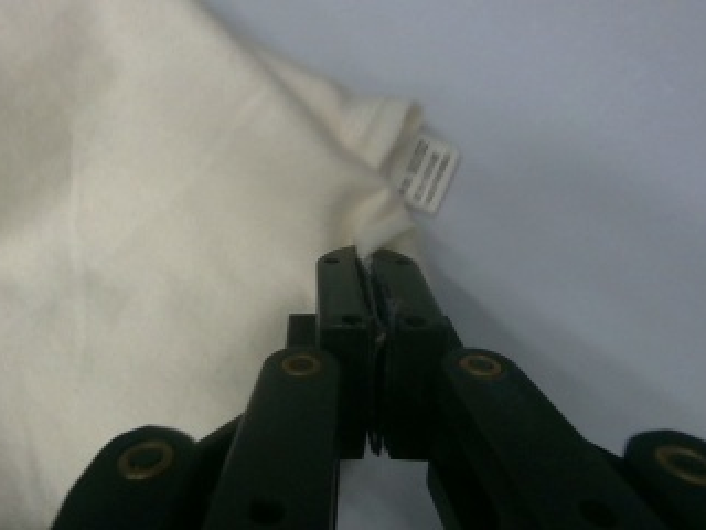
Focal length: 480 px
> The point at (43,480) — depth? Measure in inches. Leave out the unit.
3.6
> Estimate the distance from the camera to the point at (477,193). Measure in inches. Leave out the unit.
4.8
> The point at (493,49) or the point at (340,213): which one is nearer the camera?
point at (340,213)
